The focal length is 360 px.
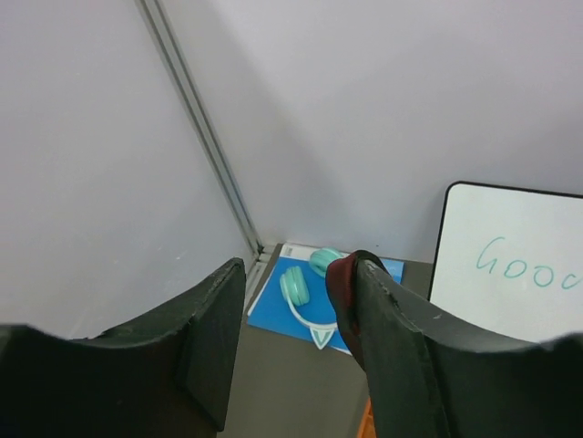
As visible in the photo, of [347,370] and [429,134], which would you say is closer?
[429,134]

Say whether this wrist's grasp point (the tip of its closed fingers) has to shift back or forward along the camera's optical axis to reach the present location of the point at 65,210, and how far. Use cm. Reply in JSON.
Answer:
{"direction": "forward", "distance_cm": 36.6}

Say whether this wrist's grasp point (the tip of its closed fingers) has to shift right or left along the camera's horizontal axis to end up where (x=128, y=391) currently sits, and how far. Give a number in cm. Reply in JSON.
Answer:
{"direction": "left", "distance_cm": 2.8}

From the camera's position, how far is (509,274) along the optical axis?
2.042ft

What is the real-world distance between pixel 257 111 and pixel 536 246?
1.837ft

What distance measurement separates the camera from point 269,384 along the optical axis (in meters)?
0.712

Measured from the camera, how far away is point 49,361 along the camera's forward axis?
42 millimetres

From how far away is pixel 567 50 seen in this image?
0.468m

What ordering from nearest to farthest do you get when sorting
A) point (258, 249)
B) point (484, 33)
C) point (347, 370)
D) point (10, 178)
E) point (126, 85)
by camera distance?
point (10, 178) < point (484, 33) < point (126, 85) < point (347, 370) < point (258, 249)

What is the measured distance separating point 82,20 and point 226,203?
46.6cm

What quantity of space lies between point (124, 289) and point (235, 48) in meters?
0.470

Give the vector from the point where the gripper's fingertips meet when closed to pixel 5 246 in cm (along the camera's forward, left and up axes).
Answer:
(30.0, 37.3, -1.6)

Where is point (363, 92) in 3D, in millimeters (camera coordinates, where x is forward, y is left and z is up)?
(603, -115, 216)

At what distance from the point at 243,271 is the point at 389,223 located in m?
0.686

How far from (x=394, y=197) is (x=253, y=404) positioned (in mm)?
500

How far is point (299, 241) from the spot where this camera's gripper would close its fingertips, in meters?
0.810

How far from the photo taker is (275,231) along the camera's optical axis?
0.961 m

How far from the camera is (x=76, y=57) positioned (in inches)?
19.93

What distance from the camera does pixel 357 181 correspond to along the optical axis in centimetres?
74.4

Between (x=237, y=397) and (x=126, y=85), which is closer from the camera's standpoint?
(x=126, y=85)

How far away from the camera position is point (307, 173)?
0.777m

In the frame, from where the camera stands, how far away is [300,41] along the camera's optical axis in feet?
1.900

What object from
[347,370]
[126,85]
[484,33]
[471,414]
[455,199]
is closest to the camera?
[471,414]

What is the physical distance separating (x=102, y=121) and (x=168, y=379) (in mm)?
590

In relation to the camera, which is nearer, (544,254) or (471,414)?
(471,414)

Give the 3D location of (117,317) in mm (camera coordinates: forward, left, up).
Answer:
(620, 315, -171)

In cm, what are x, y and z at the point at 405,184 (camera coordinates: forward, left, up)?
(70.8, -21.8, 6.9)
